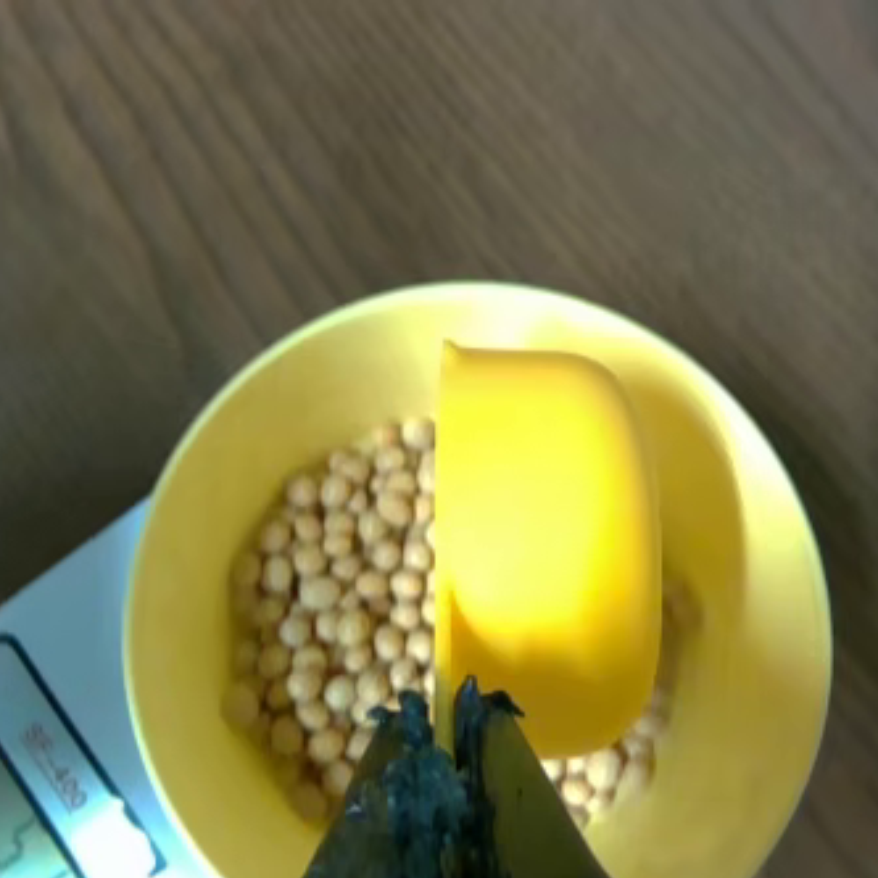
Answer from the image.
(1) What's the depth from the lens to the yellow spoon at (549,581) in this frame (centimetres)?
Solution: 10.1
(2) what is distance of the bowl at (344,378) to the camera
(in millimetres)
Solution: 166
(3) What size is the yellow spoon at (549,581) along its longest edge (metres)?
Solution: 0.052
